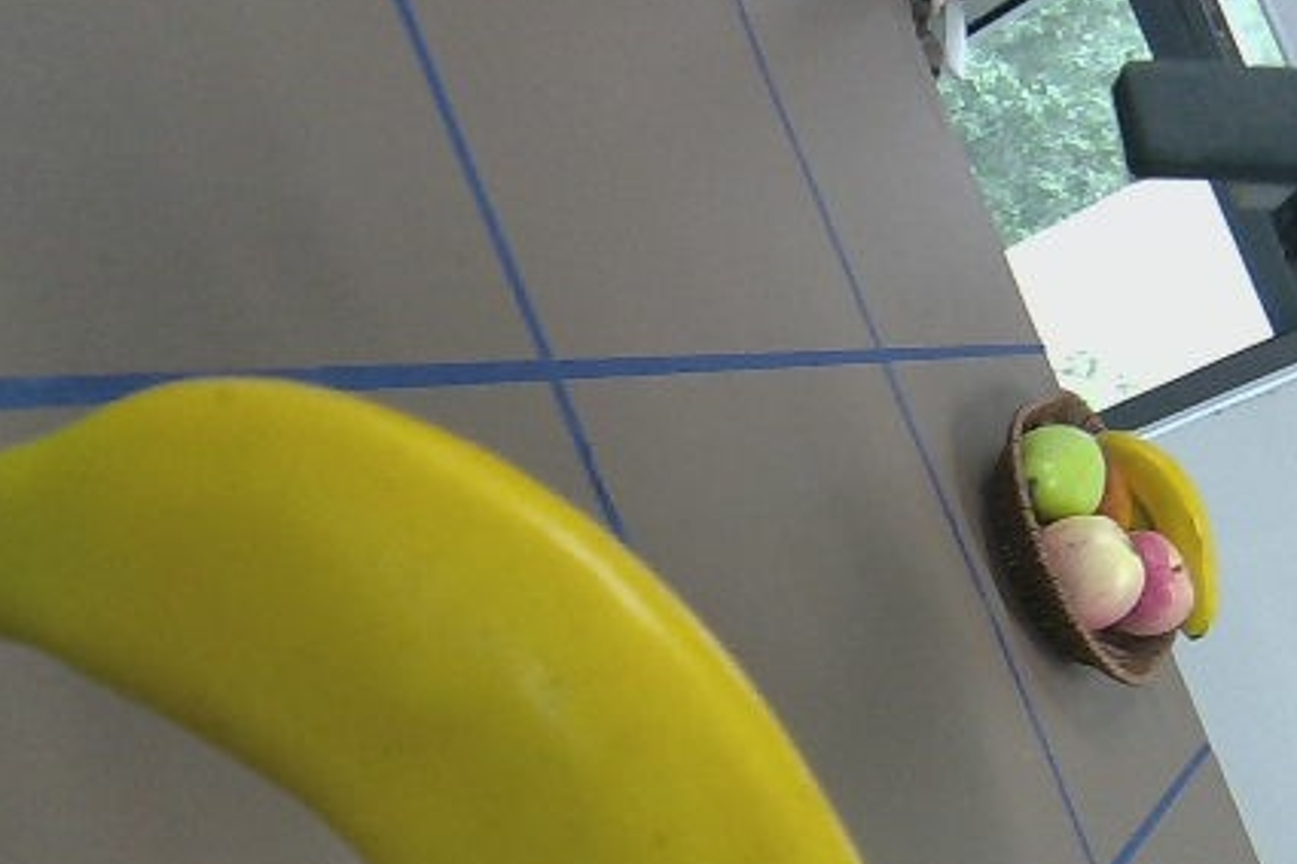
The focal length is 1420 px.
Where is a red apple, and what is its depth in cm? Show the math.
Pixel: (1094, 563)
Edge pixels: (1072, 518), (1122, 619)
Size in pixels = √((1122 − 1072)² + (619 − 518)²) = 113 px
True size ≈ 8.1 cm
Distance = focal length × true size ÷ size in pixels = 1420 × 8.1 ÷ 113 = 101.8 cm
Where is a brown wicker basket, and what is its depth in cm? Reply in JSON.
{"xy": [1121, 654], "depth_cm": 109.8}
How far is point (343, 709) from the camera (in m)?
0.12
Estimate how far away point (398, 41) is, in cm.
63.7
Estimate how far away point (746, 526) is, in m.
0.75
